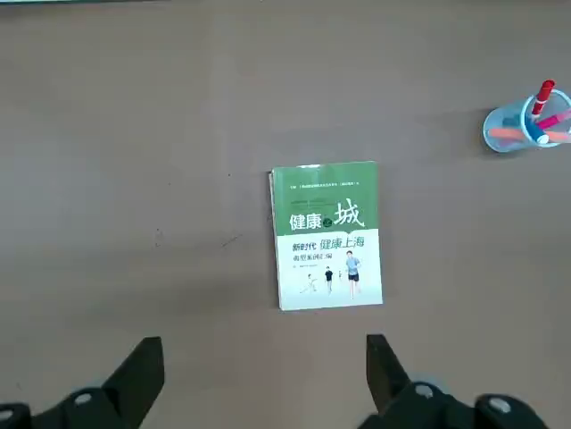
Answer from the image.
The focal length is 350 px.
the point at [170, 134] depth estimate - 59.5 cm
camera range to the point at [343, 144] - 61.4 cm
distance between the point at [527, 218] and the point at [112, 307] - 77.5 cm
